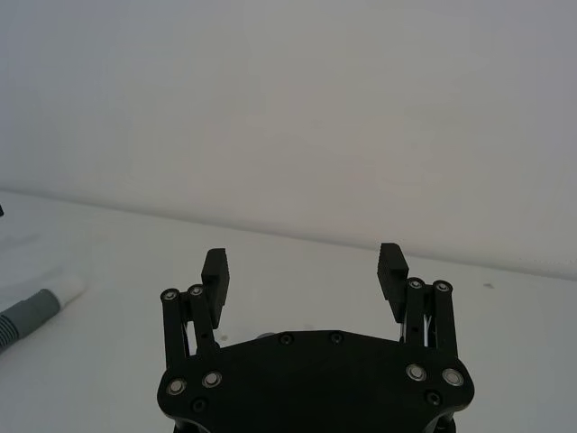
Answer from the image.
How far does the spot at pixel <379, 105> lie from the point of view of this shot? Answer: Depth: 40.7 cm.
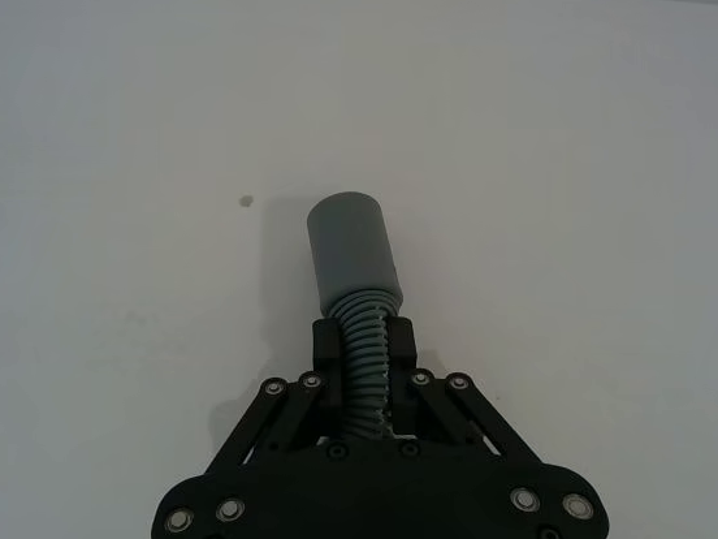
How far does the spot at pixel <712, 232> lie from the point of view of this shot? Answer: Depth: 21.0 cm.
